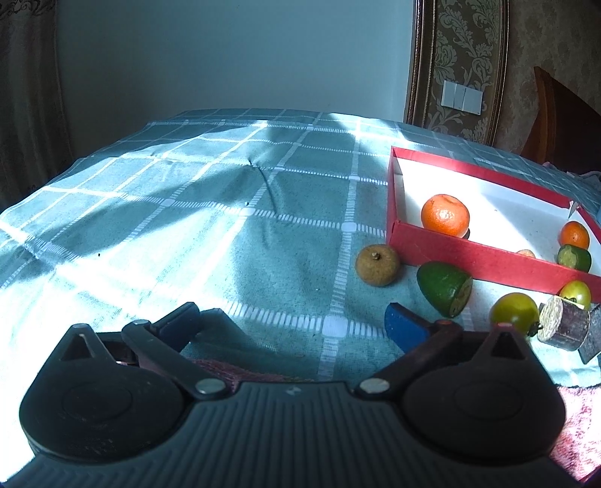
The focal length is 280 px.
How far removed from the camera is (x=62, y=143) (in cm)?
75.8

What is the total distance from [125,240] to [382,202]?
0.802ft

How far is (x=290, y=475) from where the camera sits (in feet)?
0.12

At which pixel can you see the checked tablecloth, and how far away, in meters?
(187, 210), 0.250 meters

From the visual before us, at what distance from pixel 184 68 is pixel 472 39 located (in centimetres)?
95.4

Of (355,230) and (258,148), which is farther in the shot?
(258,148)

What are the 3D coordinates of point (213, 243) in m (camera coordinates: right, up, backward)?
(-0.061, -0.004, -0.210)

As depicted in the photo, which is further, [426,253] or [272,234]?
[272,234]

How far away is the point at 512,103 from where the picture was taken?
0.76m

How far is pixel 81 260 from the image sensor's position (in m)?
0.18

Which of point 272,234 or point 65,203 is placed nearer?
point 272,234

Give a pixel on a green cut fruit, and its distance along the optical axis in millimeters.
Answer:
(444,287), 147 millimeters

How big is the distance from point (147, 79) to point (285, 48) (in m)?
0.47

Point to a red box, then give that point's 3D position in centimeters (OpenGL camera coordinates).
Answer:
(450, 251), at (11.0, -1.0, -17.3)

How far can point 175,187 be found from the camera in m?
0.29

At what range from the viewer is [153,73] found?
0.73m

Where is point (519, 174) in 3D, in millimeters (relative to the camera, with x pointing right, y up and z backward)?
(448, 124, -407)

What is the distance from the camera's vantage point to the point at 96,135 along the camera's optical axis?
81.3cm

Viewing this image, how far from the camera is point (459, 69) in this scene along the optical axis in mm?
668

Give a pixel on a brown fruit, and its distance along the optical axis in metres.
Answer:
(377, 264), 0.165 metres

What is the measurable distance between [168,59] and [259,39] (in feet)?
1.00
